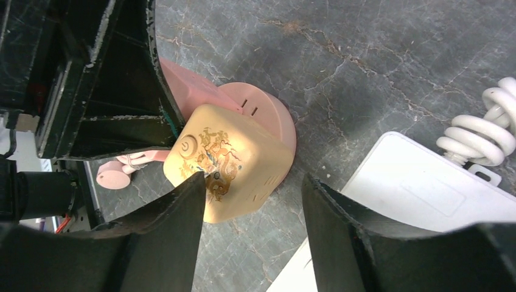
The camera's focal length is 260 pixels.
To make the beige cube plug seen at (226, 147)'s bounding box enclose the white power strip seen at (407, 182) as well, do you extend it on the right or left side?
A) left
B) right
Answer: B
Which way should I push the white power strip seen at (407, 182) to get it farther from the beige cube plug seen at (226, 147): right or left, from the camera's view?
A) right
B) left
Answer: A
